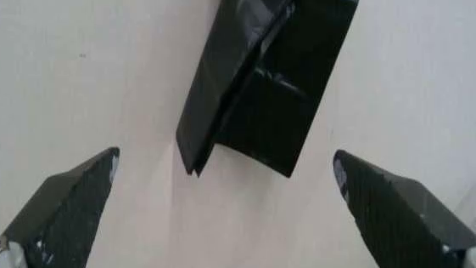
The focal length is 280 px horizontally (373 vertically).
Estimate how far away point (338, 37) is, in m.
0.434
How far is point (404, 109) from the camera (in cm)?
63.1
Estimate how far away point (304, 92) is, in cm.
46.8
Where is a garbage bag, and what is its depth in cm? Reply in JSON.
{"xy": [284, 15], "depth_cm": 35.4}
